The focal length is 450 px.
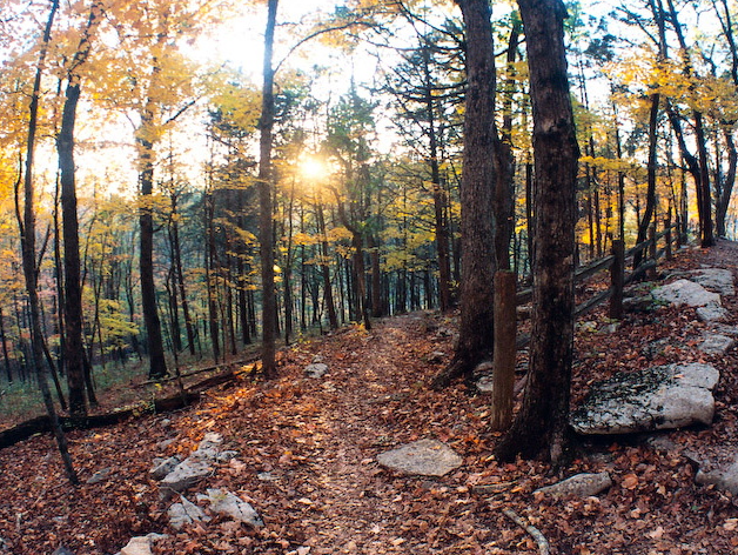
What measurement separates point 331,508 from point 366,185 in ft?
58.1

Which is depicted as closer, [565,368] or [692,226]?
[565,368]

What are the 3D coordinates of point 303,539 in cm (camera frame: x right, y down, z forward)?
(-62, 250, 438)

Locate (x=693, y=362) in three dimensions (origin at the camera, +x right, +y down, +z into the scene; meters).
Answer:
(3.78, 0.99, 5.29)

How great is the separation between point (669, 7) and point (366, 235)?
15176 millimetres

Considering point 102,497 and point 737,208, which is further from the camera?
point 737,208

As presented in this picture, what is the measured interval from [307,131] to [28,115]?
9892 mm

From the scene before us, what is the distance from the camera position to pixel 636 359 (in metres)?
5.95

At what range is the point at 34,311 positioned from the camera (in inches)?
241

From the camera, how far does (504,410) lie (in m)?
5.52

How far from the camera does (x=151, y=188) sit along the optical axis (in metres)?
13.8

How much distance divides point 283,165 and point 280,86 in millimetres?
2438

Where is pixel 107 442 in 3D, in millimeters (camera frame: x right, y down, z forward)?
(-4653, 2935, 8106)

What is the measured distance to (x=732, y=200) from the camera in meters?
42.7

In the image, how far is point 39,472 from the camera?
7.40m

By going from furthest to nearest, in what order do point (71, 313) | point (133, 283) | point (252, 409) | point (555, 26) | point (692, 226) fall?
point (692, 226) > point (133, 283) > point (71, 313) > point (252, 409) > point (555, 26)

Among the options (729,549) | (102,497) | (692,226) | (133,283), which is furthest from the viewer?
(692,226)

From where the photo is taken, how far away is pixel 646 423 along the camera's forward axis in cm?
441

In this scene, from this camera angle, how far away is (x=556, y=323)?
4.52 m

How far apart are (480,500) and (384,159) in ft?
56.1

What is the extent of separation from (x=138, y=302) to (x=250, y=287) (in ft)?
96.1

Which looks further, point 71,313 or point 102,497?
point 71,313

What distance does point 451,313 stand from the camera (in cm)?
1635
